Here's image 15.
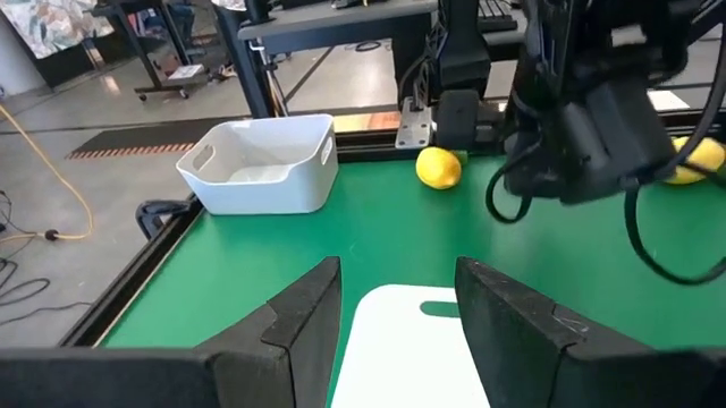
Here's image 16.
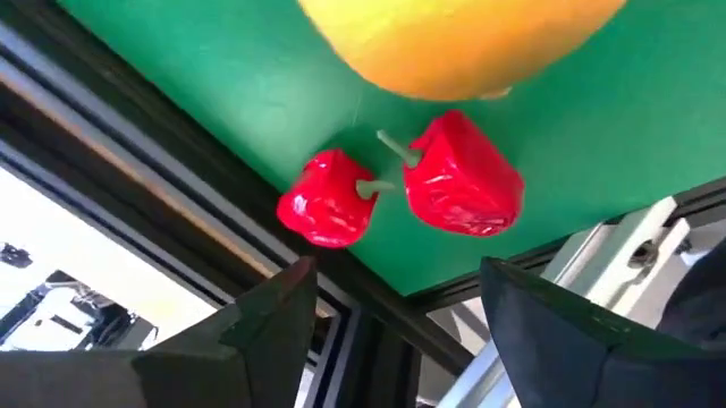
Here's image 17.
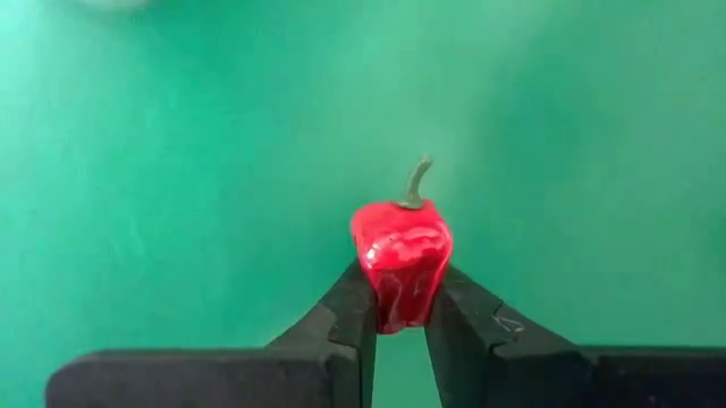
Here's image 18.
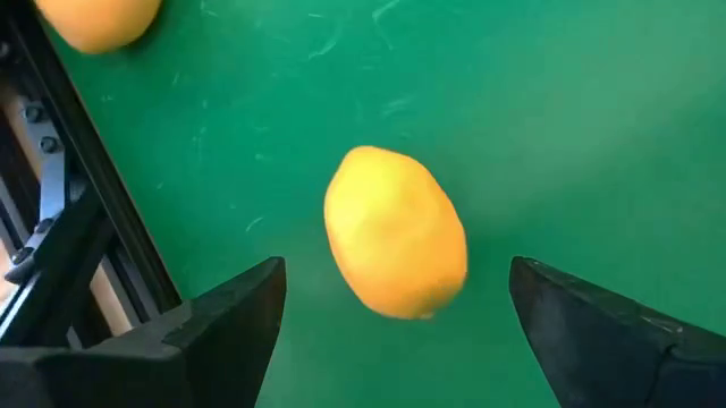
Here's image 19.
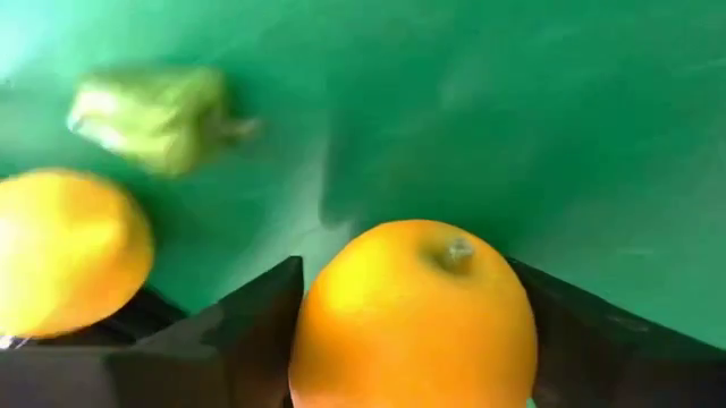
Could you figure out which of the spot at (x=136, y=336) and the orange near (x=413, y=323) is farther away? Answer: the spot at (x=136, y=336)
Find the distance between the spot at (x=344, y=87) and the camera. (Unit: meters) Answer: roughly 0.09 m
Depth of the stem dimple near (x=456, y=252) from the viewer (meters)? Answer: roughly 0.08 m
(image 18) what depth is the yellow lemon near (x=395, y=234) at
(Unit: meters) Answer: roughly 0.14 m
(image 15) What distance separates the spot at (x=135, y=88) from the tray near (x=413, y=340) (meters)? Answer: roughly 4.91 m
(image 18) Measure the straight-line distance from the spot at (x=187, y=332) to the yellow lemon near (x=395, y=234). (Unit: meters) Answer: roughly 0.09 m
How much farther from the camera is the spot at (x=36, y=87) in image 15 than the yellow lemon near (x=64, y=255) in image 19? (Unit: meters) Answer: 4.51 m
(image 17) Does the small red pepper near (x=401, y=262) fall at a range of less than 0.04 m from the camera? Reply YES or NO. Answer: NO
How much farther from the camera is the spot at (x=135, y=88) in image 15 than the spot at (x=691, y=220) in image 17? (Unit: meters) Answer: 4.00 m
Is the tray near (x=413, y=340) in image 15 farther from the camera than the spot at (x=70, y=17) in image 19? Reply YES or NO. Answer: YES
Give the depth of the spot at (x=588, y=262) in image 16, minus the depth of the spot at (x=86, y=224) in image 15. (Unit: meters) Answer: -2.07 m
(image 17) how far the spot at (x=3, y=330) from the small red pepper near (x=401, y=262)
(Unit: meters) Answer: roughly 0.15 m
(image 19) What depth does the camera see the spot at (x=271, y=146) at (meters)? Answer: roughly 0.10 m
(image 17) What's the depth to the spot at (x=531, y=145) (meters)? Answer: roughly 0.15 m
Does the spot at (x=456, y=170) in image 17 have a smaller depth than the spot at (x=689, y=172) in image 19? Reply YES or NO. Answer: NO
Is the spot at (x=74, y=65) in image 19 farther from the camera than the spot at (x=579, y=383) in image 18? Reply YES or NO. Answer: YES
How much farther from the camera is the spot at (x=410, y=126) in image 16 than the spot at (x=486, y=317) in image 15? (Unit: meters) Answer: 0.03 m
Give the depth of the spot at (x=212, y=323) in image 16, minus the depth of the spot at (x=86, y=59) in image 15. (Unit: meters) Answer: -4.85 m
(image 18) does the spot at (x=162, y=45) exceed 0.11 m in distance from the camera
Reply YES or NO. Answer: YES
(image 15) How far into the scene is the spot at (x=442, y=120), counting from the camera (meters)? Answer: roughly 0.36 m
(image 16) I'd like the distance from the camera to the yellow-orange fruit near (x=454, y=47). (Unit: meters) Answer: roughly 0.05 m
